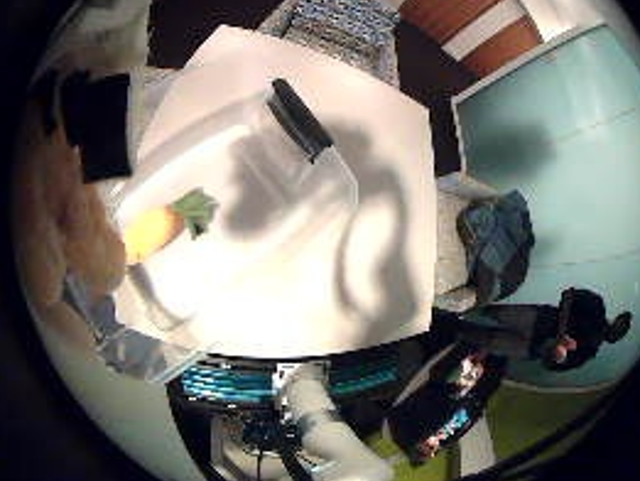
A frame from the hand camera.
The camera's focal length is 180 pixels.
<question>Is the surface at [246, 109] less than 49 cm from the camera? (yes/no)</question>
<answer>Yes.</answer>
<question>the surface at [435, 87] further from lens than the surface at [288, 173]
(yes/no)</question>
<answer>Yes.</answer>
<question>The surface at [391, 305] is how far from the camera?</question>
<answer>46.2 cm.</answer>
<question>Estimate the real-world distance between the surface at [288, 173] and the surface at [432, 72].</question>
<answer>352.0 cm.</answer>
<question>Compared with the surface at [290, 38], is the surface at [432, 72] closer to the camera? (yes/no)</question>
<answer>No.</answer>
